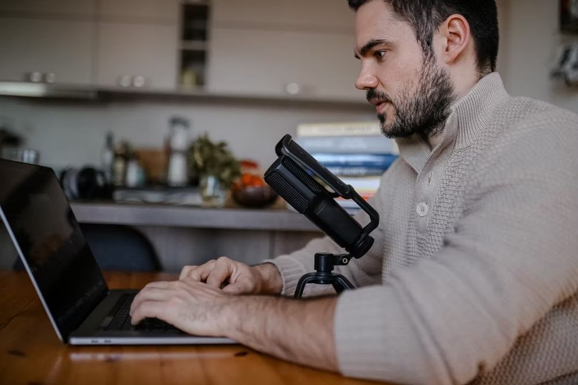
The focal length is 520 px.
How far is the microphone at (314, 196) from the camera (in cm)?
87.8
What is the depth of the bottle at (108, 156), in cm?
335.7
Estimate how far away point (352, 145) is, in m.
1.729
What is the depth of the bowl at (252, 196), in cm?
183.5
